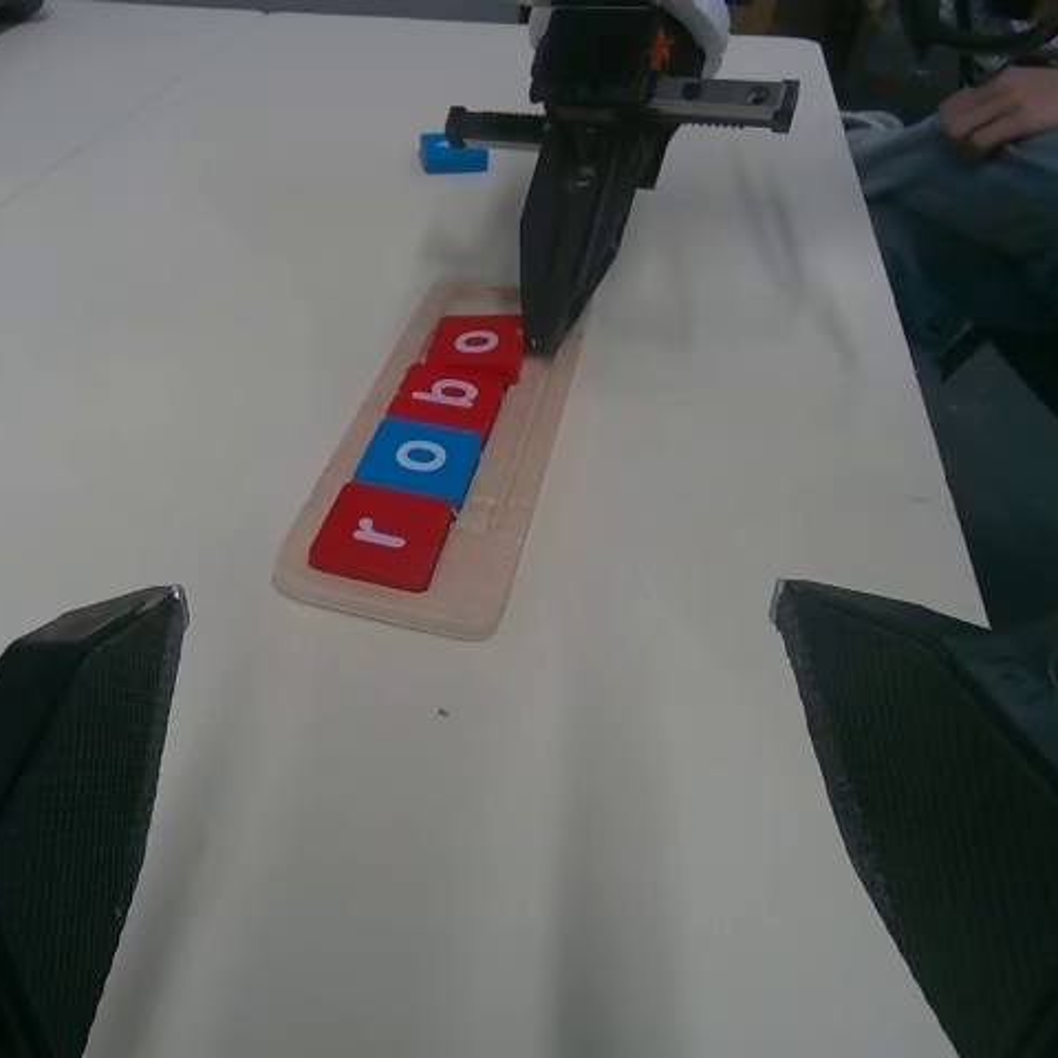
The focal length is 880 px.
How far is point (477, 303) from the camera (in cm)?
33.8
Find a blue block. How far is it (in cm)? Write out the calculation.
Location: (413, 457)
Opposite edges: (370, 444), (474, 473)
Size in the image = √((474 − 370)² + (473 − 444)²) = 108 px
Real size ≈ 3.4 cm
Distance from the camera = focal length × real size / size in the image = 880 × 3.4 / 108 = 27.7 cm
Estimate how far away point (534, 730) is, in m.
0.20
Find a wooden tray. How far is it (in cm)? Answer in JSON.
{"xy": [470, 585], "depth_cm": 23.4}
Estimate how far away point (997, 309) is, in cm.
94.2
